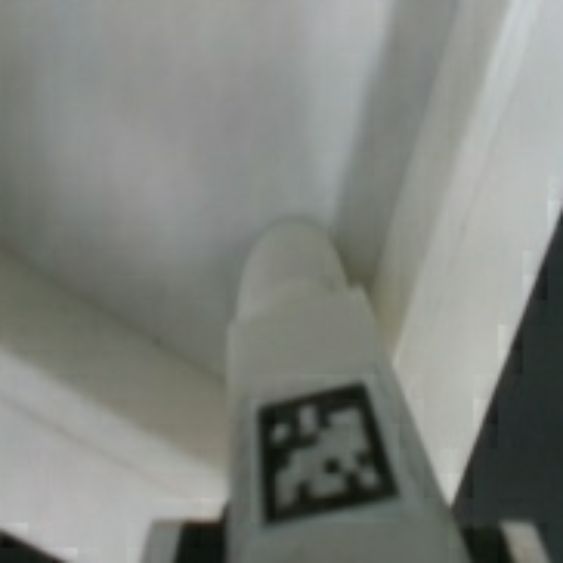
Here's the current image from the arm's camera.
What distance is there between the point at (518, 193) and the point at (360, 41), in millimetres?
Best guess: 45 millimetres.
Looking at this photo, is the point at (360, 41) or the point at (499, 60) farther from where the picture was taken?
It's the point at (360, 41).
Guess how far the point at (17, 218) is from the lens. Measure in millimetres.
Approximately 133 millimetres.
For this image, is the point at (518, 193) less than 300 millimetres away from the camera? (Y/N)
Y
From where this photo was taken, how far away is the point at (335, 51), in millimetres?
Close to 128 millimetres.
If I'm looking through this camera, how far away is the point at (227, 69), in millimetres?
The depth is 128 millimetres.
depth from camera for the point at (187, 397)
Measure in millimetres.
I'd estimate 136 millimetres.
